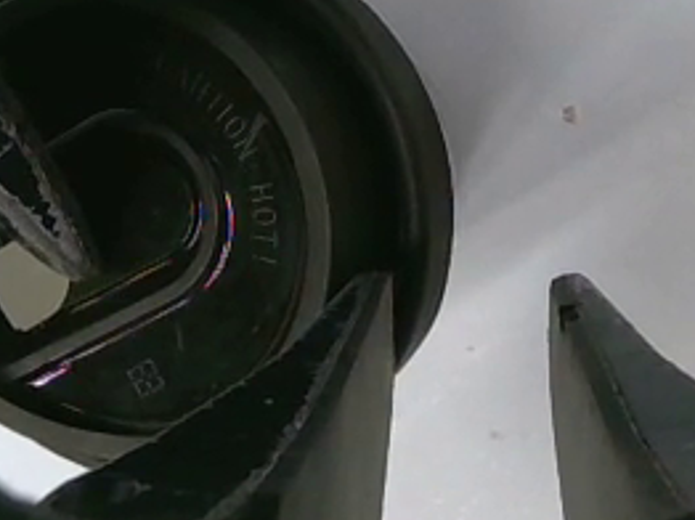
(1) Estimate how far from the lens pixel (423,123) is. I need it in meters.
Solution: 0.159m
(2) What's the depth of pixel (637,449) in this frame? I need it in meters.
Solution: 0.085m
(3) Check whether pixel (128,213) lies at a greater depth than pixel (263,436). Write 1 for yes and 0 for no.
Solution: 1
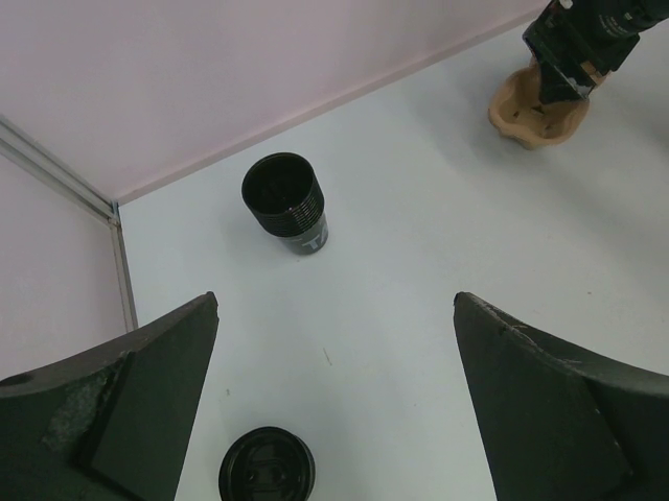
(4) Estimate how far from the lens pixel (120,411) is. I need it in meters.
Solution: 0.084m
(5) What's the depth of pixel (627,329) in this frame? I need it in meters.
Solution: 0.481m
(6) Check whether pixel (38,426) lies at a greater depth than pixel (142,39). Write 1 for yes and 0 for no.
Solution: 0
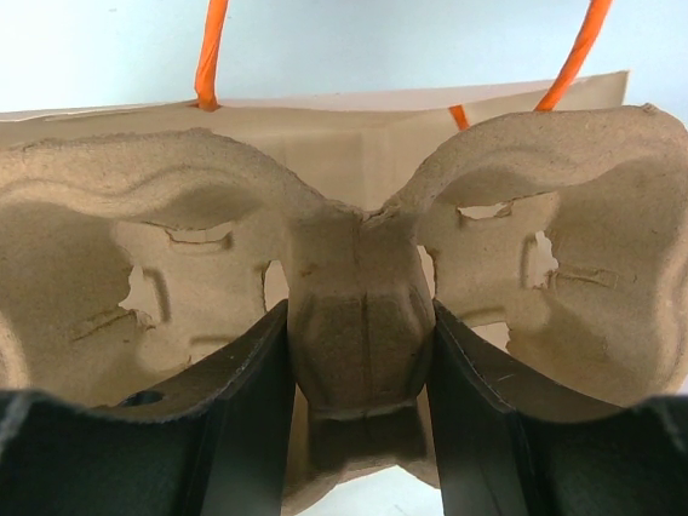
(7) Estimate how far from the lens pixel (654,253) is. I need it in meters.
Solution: 0.139m
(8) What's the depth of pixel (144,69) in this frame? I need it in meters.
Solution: 0.344m
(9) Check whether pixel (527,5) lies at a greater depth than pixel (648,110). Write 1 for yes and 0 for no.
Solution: 1
